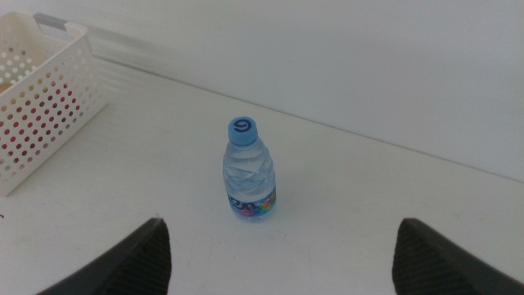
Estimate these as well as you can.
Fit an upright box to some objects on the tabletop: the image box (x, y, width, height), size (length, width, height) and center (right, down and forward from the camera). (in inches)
clear plastic water bottle: [223, 117, 53, 104]; [2.3, 1.4, 6.6]; [-0.5, 1.5, 17.4] in

